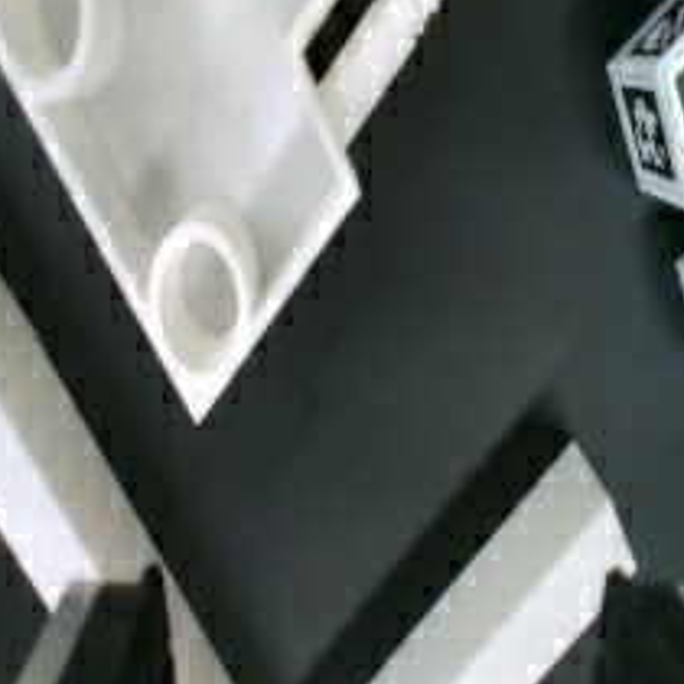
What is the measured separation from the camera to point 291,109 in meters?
0.183

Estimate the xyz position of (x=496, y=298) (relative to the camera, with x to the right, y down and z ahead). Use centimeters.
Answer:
(6.0, -1.0, 19.8)

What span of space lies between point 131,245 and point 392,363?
9.7 centimetres

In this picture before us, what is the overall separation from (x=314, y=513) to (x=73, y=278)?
0.104m

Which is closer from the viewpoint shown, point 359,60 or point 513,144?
point 359,60

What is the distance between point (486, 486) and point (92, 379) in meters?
0.158

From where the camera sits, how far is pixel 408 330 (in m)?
0.200

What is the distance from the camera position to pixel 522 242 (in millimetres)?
195

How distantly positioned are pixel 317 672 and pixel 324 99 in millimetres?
138

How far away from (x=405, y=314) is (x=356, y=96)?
0.175 ft

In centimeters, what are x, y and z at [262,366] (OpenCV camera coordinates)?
(-3.1, 0.5, 20.1)

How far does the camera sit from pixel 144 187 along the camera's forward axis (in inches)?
7.36

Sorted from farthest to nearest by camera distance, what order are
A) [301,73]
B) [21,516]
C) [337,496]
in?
[337,496]
[21,516]
[301,73]

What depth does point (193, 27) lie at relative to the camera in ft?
0.586

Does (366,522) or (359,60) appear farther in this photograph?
(366,522)

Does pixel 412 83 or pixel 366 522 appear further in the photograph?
pixel 366 522

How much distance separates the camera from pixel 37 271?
0.193 m

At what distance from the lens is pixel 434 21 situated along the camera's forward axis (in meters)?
0.181

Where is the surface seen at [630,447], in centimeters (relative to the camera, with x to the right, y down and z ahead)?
(11.8, 2.4, 21.0)

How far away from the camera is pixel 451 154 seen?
0.189 metres

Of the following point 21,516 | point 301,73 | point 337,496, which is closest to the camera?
point 301,73

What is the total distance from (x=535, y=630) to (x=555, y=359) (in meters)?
0.059

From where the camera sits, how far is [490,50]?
0.601ft
